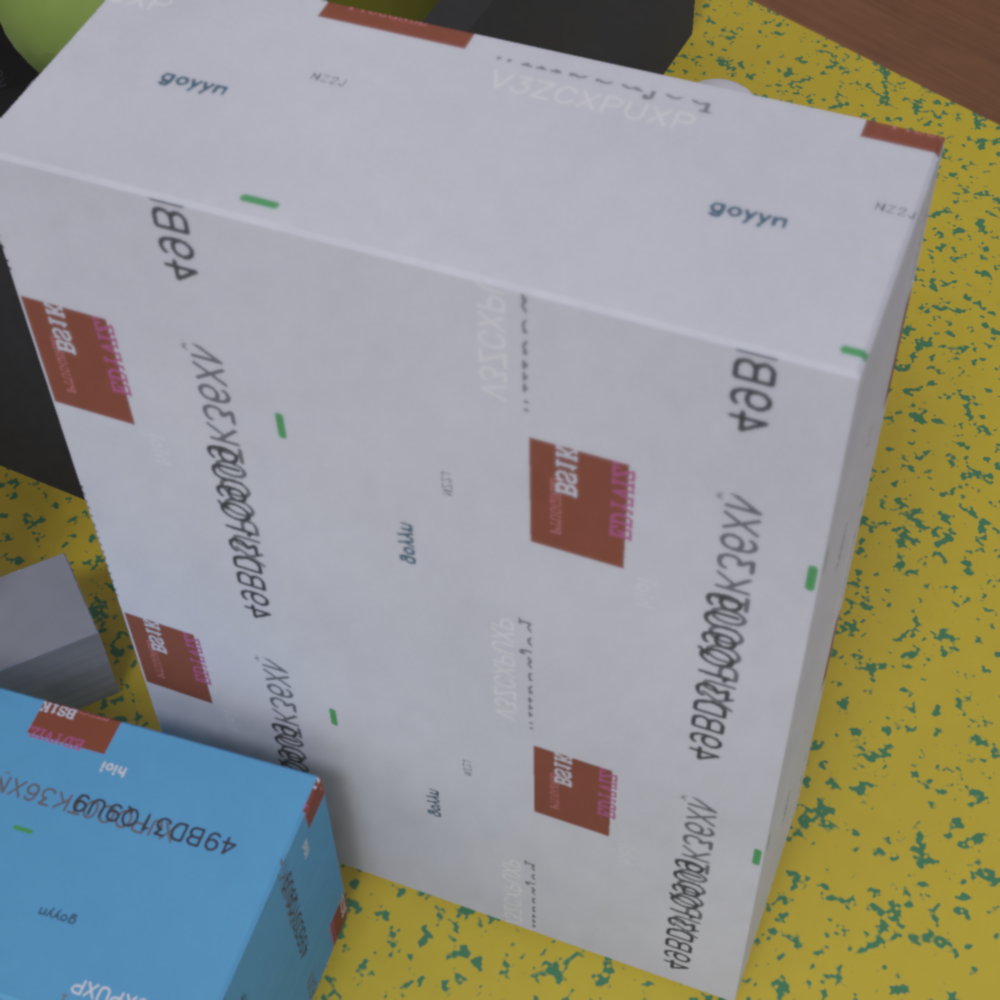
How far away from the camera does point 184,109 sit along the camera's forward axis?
0.30m

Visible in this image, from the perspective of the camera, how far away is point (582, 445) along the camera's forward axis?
290 millimetres

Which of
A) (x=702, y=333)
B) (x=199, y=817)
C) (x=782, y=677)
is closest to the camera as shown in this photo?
(x=702, y=333)

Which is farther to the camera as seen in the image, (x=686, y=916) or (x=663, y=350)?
(x=686, y=916)

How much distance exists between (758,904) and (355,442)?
167 mm

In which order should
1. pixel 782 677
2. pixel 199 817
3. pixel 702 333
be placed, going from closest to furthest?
1. pixel 702 333
2. pixel 782 677
3. pixel 199 817

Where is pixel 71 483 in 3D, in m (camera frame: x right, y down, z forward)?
(-0.132, -0.005, 0.533)

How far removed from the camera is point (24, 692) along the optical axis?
1.549 ft

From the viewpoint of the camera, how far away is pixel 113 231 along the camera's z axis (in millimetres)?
294

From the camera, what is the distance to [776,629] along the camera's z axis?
308 millimetres

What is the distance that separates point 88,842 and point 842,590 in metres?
0.17

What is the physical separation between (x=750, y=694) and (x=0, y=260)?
24.6 cm

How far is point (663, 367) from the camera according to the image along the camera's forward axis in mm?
269

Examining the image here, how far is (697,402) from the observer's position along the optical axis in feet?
0.89

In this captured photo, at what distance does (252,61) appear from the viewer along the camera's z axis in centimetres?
30.6

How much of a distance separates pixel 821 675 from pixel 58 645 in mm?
205

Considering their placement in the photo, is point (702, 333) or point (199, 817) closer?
point (702, 333)

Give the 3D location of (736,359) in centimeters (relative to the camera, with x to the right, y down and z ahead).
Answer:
(3.6, -2.1, 26.1)

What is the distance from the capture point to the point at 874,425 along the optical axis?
0.32 metres

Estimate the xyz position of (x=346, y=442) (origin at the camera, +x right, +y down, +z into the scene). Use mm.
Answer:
(-28, -10, 315)

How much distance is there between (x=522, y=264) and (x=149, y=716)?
0.845ft

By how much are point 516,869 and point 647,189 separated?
0.647 ft

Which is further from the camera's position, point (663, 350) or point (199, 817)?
point (199, 817)
